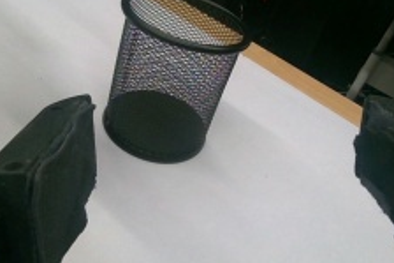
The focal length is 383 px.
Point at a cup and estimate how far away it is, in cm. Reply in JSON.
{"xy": [180, 69], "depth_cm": 23.8}
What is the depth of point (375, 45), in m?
1.583
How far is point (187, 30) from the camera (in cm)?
29.0
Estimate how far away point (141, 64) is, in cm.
24.2
